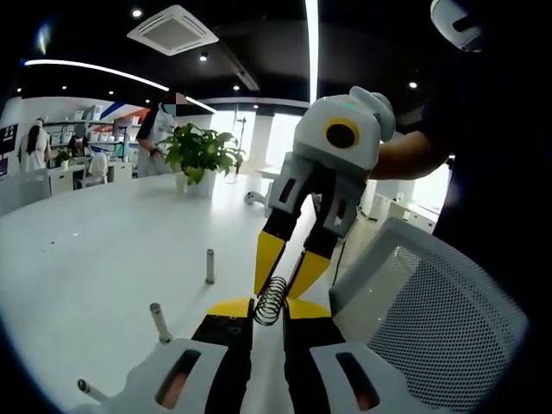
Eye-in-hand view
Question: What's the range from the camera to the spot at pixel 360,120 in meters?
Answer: 0.111

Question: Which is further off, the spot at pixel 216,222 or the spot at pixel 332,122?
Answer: spot at pixel 216,222

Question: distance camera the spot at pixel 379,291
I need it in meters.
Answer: 0.215

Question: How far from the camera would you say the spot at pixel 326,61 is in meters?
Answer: 2.456

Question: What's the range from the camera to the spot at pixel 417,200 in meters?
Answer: 3.435

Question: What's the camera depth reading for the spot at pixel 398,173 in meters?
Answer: 0.267

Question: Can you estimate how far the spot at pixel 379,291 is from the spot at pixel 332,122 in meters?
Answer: 0.232

